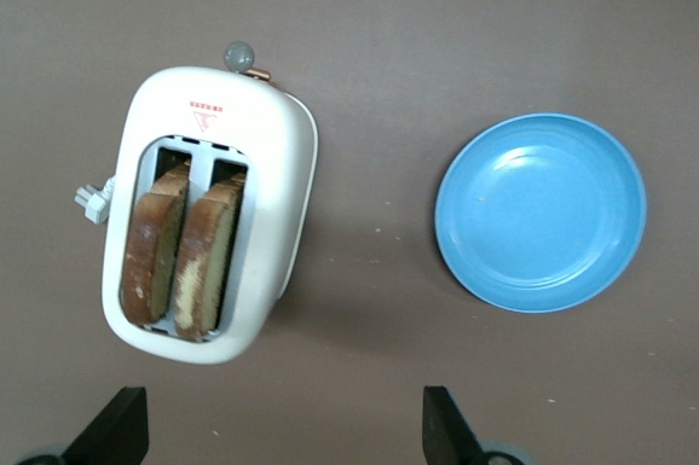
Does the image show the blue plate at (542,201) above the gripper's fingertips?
yes
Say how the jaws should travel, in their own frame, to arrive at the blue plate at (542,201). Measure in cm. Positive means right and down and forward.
[+23.8, -5.3, +31.2]
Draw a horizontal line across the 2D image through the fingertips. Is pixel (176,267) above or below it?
above
